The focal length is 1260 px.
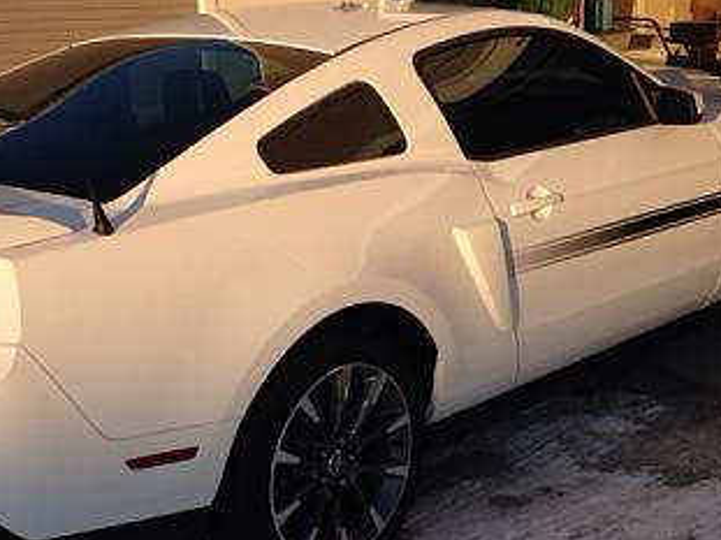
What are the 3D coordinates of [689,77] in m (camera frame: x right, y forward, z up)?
(1.58, 6.19, 0.93)

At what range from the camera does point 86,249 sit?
9.20 ft

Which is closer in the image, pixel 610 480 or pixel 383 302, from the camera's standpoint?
pixel 383 302

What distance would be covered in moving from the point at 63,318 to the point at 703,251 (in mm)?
2891

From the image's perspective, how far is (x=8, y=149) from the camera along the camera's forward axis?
3.48m

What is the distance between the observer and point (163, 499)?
2.97m

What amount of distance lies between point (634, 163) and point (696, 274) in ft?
2.10

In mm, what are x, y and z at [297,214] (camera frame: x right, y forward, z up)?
(-164, 3271, 145)

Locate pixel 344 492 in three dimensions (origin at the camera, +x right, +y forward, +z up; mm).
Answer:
(-45, 3445, -612)

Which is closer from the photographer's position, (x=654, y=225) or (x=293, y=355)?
(x=293, y=355)

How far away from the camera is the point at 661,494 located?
4127 millimetres

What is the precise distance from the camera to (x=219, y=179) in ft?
10.6

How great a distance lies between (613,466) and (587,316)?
54cm

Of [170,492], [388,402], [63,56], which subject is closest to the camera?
[170,492]

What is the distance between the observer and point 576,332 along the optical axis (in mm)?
4245

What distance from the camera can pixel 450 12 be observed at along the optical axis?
422 cm

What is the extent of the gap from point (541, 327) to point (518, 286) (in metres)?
0.21

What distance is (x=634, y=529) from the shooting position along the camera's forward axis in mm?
3878

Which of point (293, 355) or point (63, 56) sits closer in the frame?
point (293, 355)

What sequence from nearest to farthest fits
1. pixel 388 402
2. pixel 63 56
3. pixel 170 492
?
pixel 170 492, pixel 388 402, pixel 63 56

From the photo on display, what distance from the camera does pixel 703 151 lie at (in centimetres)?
481

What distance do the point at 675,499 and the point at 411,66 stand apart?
5.33 feet

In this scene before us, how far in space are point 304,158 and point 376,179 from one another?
221 mm
